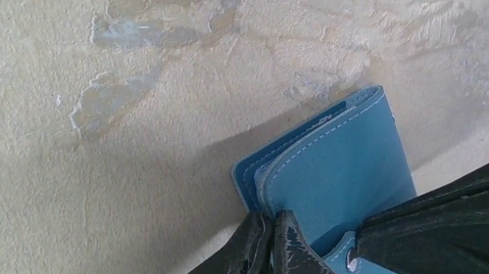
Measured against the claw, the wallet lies right.
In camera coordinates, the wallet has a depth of 16 centimetres.
